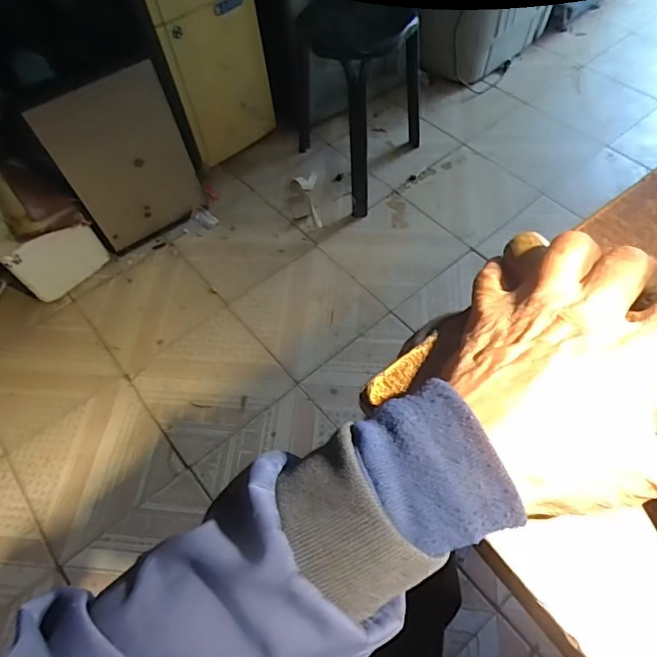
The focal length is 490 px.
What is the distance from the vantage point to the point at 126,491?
0.951 meters

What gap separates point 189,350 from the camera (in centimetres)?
107.9

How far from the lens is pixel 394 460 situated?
193mm

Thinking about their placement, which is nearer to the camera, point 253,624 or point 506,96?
point 253,624

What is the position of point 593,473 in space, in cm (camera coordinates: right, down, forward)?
(10.4, 5.7, 19.2)

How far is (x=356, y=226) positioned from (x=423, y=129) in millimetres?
422

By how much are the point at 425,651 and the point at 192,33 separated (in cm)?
123.9

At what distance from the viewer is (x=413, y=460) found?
0.624 ft

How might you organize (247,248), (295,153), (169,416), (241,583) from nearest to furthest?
1. (241,583)
2. (169,416)
3. (247,248)
4. (295,153)

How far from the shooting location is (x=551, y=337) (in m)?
0.210

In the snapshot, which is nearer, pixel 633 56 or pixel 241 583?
pixel 241 583

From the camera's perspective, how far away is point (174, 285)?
1147 mm

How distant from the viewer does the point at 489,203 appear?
4.408 ft

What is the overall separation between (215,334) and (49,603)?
34.26 inches

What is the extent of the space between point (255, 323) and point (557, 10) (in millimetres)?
1489

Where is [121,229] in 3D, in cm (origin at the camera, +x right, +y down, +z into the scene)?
(-47.4, -22.6, 111.6)

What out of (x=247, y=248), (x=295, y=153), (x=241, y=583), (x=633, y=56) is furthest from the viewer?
(x=633, y=56)

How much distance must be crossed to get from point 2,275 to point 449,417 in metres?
1.040

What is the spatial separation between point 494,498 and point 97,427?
950mm

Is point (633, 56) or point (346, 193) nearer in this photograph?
point (346, 193)

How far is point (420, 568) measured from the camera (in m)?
0.182

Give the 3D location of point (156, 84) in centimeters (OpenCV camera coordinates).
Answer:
(-35.8, -51.0, 101.7)

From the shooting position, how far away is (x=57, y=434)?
940mm
